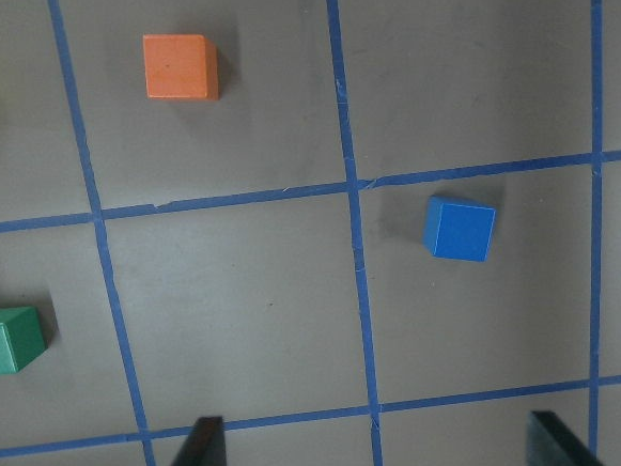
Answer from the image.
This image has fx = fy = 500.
- hand lateral shift for the blue block at (458, 232): right by 10 cm
- L/R of the green block at (18, 344) w.r.t. gripper: left
- Hand cam up/down from the gripper's centerline for the blue block at (458, 232): up
